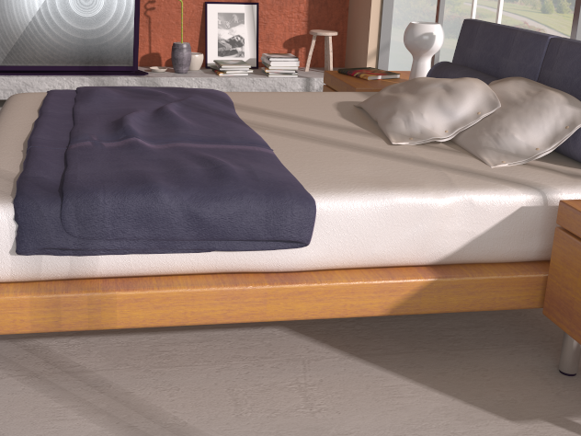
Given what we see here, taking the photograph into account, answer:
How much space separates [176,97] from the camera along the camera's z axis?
375 cm

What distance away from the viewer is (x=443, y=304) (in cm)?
265

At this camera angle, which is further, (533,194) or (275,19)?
(275,19)

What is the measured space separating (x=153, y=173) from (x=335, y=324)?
2.95 ft

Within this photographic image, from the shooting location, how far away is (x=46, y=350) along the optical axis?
104 inches

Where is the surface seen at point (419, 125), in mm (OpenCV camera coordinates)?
(509, -366, 3256)

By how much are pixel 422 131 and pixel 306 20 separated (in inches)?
160

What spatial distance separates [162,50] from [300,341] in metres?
4.55

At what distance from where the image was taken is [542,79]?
3527 millimetres

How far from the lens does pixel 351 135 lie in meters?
3.30

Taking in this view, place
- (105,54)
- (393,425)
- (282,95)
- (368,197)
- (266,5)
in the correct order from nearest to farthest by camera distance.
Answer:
(393,425) → (368,197) → (282,95) → (105,54) → (266,5)

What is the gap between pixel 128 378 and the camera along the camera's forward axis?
251 cm

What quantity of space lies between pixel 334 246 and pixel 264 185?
0.96 ft

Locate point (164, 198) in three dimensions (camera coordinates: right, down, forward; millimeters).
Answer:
(-369, -58, 2358)

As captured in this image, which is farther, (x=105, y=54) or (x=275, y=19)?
(x=275, y=19)

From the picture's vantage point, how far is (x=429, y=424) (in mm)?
2379

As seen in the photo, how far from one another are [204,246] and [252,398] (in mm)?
472

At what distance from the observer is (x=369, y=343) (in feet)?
9.29

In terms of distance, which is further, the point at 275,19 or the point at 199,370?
the point at 275,19

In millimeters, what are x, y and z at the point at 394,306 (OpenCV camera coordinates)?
(327, 278, 2613)

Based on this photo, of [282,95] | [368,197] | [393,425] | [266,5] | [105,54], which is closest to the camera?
[393,425]

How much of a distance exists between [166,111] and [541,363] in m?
1.69

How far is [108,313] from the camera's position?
2391 mm
